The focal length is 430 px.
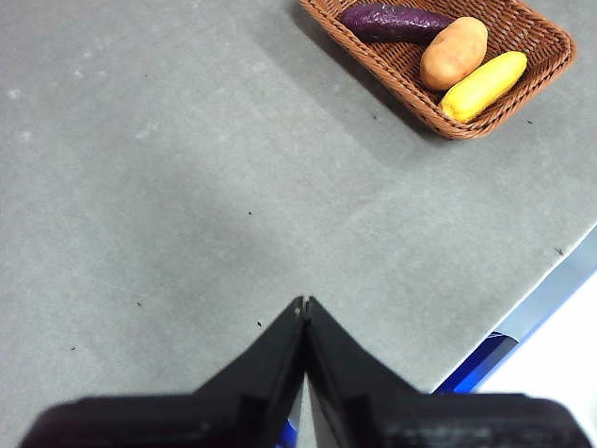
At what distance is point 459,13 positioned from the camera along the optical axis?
56.0 centimetres

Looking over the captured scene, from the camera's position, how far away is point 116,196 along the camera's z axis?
0.492 metres

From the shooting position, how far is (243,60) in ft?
1.845

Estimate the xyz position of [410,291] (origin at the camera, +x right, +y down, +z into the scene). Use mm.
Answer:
(114, 70, 437)

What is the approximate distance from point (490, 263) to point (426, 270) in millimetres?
67

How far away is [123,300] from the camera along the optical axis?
1.461 ft

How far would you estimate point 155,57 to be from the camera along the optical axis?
0.570 m

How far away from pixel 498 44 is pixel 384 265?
0.320 m

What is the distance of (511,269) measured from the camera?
0.442 metres

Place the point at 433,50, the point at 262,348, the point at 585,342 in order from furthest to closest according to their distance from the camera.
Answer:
the point at 433,50, the point at 585,342, the point at 262,348

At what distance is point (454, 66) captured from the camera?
481 millimetres

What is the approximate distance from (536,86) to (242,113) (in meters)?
0.329

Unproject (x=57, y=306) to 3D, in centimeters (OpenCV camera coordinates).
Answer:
(-24.7, 8.5, 44.5)

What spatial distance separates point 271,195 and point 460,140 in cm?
23.3

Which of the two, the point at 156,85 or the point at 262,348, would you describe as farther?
the point at 156,85

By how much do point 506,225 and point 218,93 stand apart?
0.374 m

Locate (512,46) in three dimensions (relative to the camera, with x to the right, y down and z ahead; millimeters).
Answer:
(260, -215, 518)

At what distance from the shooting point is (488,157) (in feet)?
1.622

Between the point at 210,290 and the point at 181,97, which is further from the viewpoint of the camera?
the point at 181,97

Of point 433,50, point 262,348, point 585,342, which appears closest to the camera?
point 262,348

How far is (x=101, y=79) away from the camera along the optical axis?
1.834 feet

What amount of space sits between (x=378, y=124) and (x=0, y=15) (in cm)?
55.8

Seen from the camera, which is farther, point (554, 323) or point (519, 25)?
point (519, 25)
